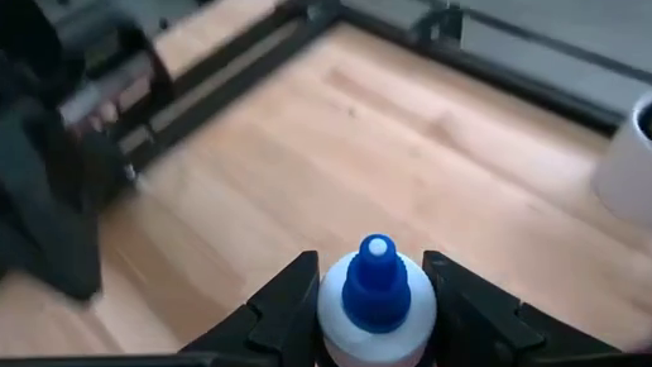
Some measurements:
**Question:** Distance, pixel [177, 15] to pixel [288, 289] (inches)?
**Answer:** 91.7 inches

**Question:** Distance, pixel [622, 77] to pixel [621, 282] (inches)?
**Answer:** 61.9 inches

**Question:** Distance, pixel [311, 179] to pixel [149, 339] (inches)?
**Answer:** 7.4 inches

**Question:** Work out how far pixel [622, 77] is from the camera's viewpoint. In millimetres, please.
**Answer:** 1502 millimetres

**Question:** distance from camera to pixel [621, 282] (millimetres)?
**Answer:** 290 millimetres

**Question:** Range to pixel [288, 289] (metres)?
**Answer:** 0.081 metres

